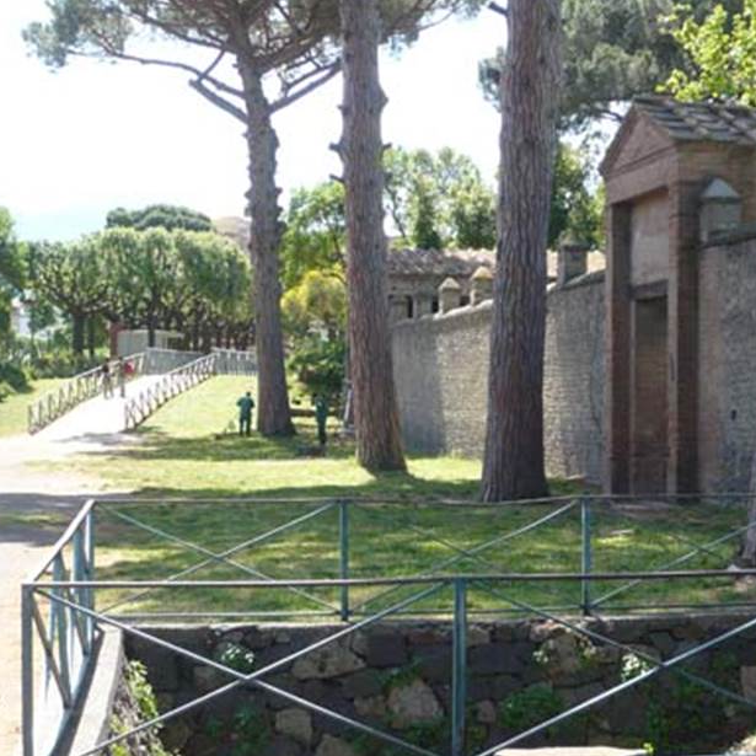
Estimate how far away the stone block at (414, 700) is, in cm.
838.3
